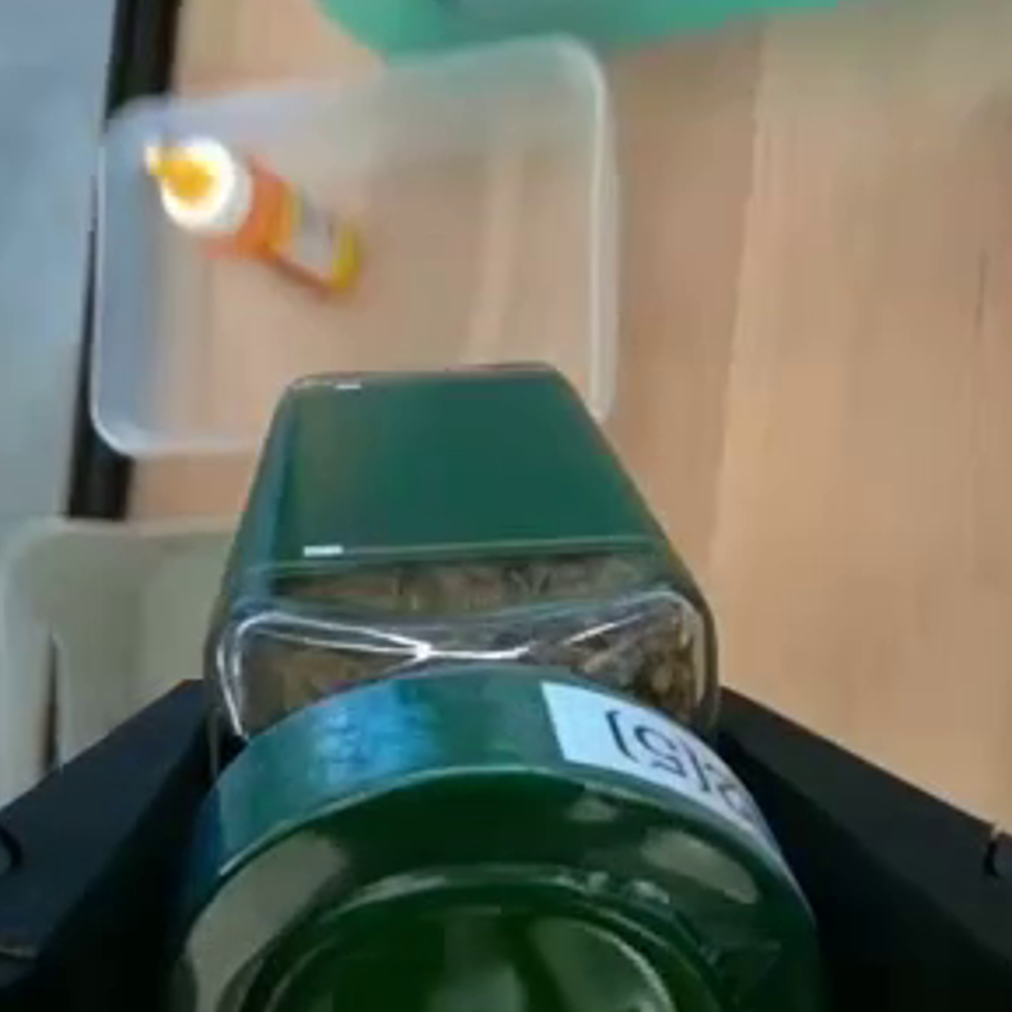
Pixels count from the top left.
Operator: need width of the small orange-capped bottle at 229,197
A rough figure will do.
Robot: 3cm
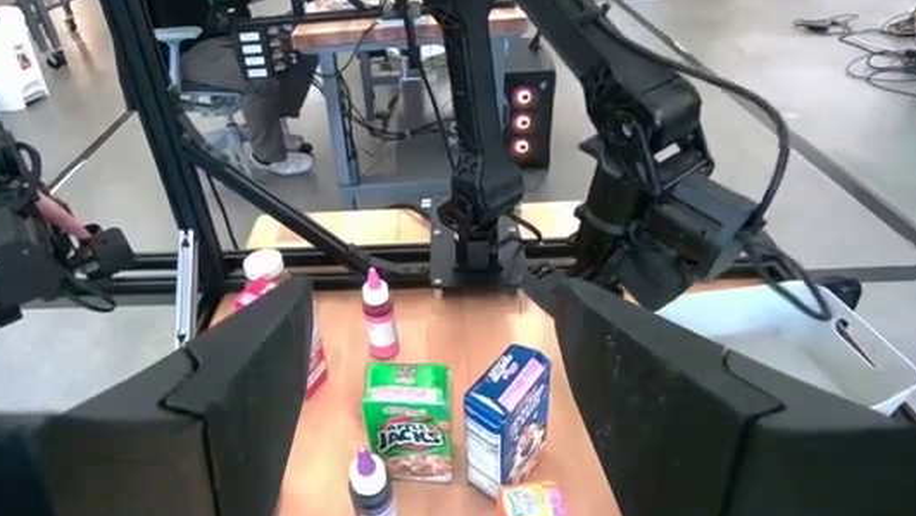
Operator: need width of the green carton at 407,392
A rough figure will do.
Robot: 7cm
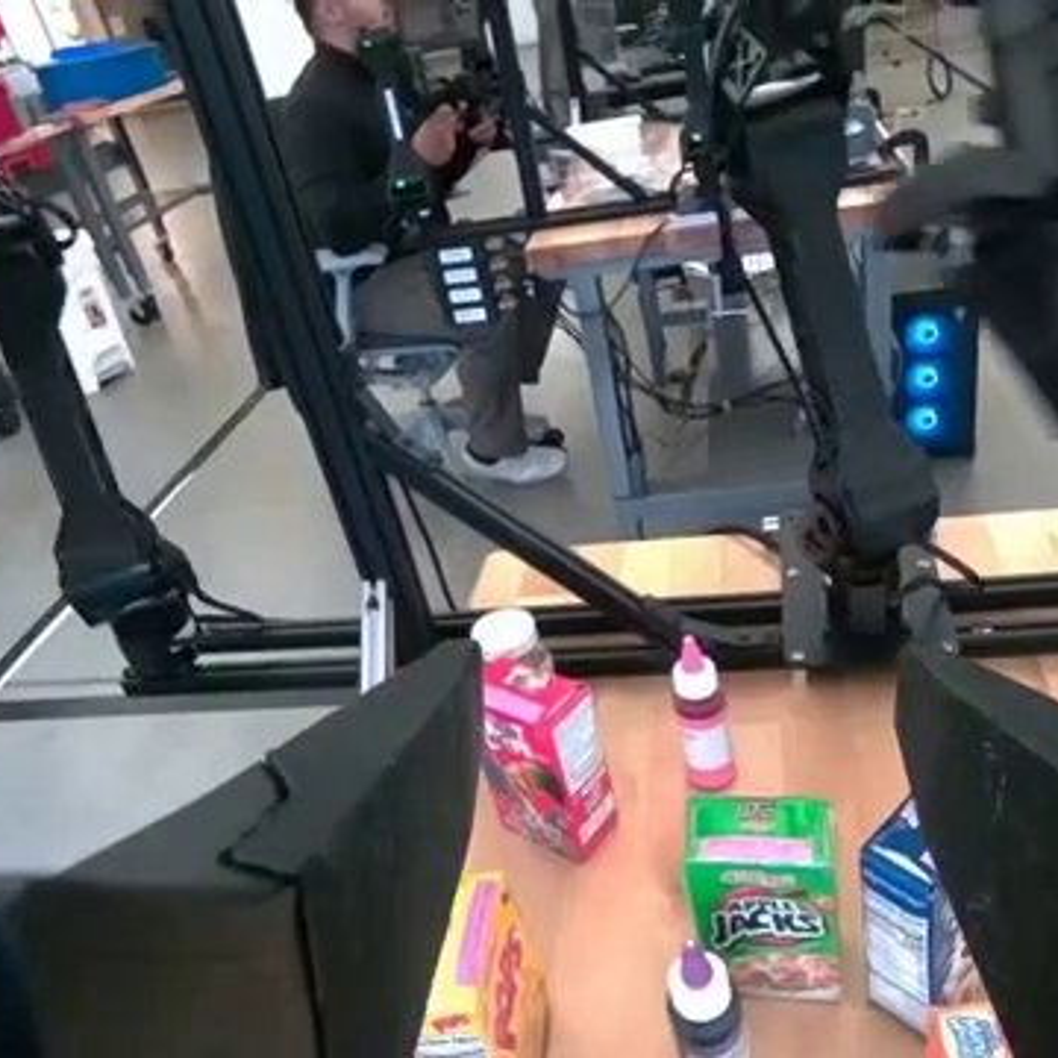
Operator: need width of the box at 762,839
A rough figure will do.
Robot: 7cm
